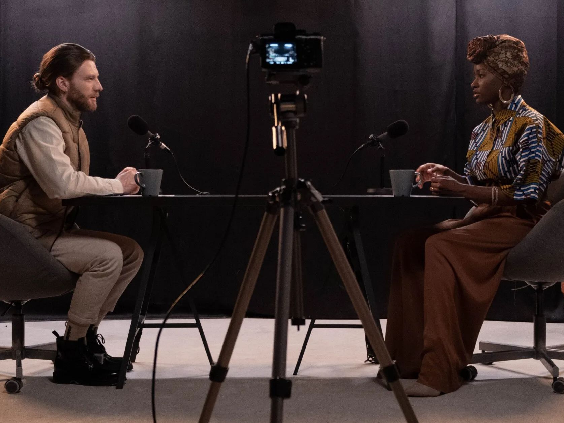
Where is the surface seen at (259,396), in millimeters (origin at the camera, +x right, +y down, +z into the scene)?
(-84, 686, 2468)

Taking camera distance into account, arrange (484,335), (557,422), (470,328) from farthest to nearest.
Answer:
(484,335) > (470,328) > (557,422)

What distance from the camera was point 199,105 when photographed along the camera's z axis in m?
4.39

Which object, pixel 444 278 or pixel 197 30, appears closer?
pixel 444 278

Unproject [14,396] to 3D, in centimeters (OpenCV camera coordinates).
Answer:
(-98, 68, 242)

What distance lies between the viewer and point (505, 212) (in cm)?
274

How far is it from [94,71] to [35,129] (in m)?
0.43

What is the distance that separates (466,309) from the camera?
257cm

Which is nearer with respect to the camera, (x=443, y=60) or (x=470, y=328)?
(x=470, y=328)

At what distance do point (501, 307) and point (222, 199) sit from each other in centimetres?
260

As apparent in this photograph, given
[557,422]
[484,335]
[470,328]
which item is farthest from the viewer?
[484,335]

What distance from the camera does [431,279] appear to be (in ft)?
8.30

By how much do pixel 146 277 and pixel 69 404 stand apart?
552 millimetres

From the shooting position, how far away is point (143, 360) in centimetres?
310

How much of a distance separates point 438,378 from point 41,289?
153cm

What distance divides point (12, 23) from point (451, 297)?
3.35 m

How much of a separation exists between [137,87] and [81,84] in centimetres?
162

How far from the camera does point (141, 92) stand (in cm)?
440

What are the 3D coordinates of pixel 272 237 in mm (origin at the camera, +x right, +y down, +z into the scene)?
(-65, 173, 4441)

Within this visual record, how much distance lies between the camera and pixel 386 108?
14.3 ft

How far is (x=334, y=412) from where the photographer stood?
2.26 metres

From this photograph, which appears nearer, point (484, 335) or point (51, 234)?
point (51, 234)

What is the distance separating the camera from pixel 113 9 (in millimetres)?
4370
